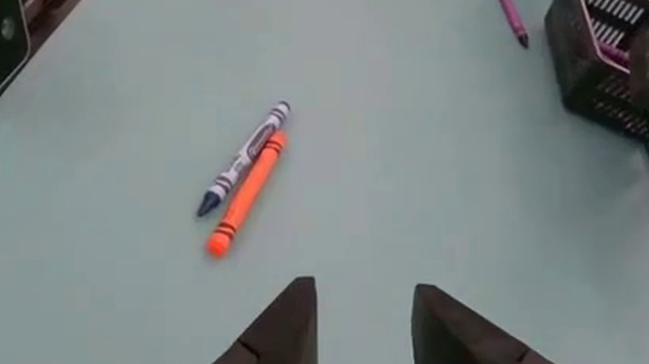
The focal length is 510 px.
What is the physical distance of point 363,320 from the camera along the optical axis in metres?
0.232

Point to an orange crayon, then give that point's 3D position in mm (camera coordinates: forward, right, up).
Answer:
(246, 196), at (244, -37, -7)

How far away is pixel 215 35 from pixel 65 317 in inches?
7.60

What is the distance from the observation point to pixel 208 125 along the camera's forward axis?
0.892 feet

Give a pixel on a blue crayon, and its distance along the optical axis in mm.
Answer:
(241,161), 258 mm

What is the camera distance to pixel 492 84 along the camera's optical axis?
1.298 feet

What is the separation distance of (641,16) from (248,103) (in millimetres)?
414

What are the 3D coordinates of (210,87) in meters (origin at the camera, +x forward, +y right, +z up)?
(0.290, -0.064, 0.052)

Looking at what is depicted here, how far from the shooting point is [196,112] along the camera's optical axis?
0.274 metres

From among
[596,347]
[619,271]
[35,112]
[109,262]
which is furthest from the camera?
[619,271]

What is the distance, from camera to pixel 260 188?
253 millimetres

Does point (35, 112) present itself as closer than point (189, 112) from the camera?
Yes

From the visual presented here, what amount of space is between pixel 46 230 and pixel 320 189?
130 mm

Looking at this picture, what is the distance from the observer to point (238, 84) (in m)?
0.298

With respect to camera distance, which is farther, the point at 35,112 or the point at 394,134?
the point at 394,134

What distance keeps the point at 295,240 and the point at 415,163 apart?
0.102 m

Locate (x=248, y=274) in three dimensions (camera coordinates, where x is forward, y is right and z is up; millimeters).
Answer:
(226, -34, -42)

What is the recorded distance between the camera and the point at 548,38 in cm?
47.1

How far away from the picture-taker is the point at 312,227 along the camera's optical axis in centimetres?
25.4
